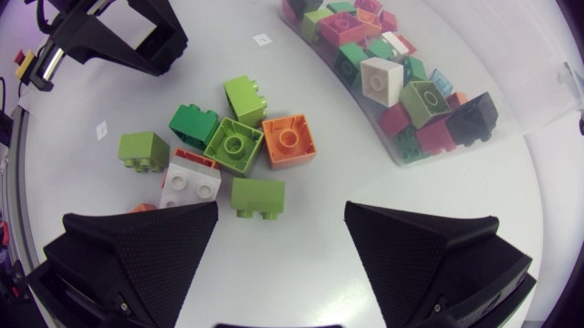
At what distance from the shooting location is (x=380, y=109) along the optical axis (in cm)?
15.4

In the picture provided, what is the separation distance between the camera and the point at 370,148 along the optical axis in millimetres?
171

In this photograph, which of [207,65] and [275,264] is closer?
[275,264]

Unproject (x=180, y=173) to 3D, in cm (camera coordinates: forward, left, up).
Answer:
(10.4, 5.7, -1.1)

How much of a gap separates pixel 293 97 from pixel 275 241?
0.12 m

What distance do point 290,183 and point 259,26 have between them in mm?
181

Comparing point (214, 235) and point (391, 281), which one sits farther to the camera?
point (214, 235)

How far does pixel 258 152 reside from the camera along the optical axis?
0.15 meters

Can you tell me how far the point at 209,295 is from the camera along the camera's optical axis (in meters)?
0.12

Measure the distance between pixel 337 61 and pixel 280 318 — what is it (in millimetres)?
223

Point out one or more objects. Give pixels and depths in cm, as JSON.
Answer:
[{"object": "light green brick", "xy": [257, 197], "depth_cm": 11.9}, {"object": "orange brick", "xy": [291, 139], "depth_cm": 14.8}, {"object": "white brick", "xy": [191, 186], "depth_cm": 10.7}]

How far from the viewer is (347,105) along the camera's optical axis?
0.18 m

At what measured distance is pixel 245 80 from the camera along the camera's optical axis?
0.14 meters

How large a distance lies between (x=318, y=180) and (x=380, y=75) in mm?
94

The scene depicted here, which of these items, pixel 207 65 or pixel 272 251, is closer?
pixel 272 251

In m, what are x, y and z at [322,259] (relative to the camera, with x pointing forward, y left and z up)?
(0.139, -0.029, -0.079)

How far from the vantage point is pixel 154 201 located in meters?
0.14

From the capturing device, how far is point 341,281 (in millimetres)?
134
